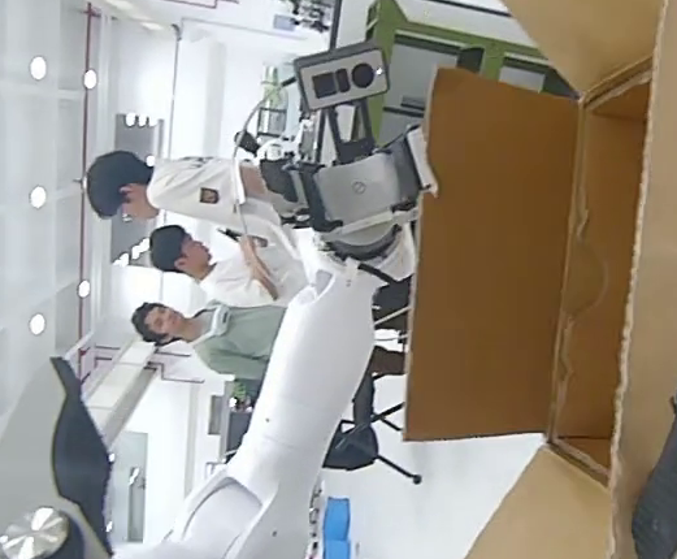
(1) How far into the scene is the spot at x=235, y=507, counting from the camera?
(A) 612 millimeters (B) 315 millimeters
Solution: (A) 612 millimeters
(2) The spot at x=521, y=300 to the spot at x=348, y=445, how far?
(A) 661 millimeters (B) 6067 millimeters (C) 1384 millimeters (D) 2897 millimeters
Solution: (D) 2897 millimeters
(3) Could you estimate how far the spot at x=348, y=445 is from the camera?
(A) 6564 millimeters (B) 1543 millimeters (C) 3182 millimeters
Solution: (C) 3182 millimeters
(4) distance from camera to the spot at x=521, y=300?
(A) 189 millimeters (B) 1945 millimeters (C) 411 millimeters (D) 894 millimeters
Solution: (C) 411 millimeters
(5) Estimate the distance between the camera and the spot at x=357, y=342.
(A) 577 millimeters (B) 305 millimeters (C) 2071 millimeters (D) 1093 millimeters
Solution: (A) 577 millimeters
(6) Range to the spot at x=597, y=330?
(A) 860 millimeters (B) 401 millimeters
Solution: (B) 401 millimeters
